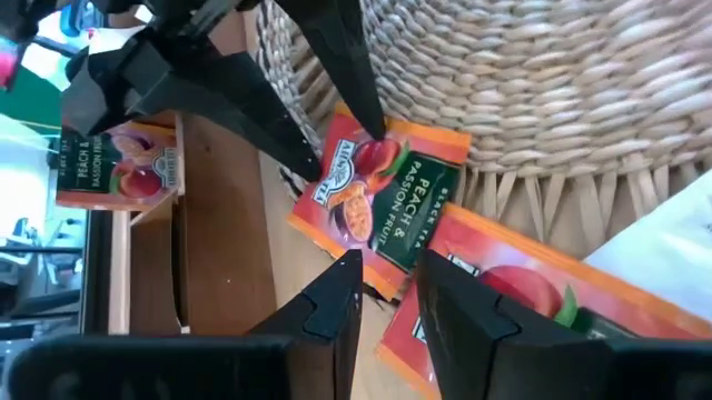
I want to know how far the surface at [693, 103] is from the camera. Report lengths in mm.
about 96 millimeters

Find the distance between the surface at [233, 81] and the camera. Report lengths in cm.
about 17.1 centimeters

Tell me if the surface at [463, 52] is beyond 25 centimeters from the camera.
nope

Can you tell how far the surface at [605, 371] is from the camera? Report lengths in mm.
about 39 millimeters

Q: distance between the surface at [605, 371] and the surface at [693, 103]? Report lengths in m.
about 0.096 meters

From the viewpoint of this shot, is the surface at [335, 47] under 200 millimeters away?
yep

